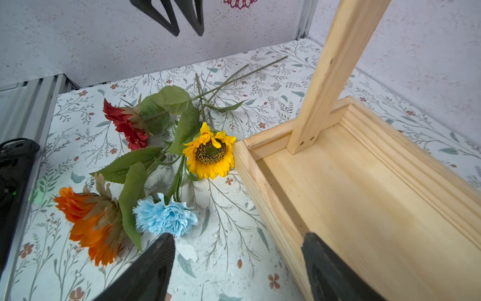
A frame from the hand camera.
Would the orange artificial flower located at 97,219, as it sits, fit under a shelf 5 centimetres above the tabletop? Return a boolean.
false
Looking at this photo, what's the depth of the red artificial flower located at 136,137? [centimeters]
25.1 centimetres
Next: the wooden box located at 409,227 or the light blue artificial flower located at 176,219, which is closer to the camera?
the light blue artificial flower
